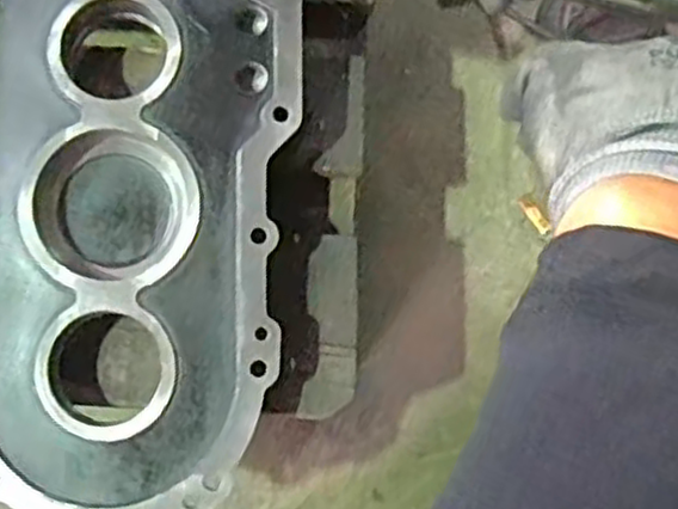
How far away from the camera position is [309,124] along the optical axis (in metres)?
0.608

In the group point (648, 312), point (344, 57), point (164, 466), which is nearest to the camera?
point (648, 312)

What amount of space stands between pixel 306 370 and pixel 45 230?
0.196m

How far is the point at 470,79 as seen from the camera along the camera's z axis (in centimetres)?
78.8

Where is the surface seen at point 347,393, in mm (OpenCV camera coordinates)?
(5, 93, 588)

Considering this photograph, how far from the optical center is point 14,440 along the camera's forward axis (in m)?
0.528

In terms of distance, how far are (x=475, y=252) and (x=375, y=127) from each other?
0.138 meters

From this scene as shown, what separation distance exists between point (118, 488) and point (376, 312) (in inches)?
11.05

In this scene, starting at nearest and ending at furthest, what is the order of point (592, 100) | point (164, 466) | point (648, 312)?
1. point (648, 312)
2. point (592, 100)
3. point (164, 466)

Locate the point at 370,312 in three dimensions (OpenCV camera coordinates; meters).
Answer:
(0.025, 0.048, 0.732)

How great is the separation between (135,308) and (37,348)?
66 mm

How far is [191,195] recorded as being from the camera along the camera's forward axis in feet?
1.828

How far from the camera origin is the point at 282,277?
0.589 m

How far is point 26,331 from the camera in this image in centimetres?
53.5

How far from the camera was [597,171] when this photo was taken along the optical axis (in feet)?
0.914

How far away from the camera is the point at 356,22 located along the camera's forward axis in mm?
653

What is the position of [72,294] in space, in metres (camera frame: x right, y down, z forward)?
(-0.172, 0.026, 0.542)

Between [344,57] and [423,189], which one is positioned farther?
[423,189]

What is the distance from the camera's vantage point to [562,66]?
0.337 metres

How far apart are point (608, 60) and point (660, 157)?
2.78 inches

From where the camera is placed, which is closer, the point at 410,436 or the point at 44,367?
the point at 44,367

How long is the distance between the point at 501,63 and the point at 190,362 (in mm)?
413

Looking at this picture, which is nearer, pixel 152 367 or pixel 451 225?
pixel 152 367
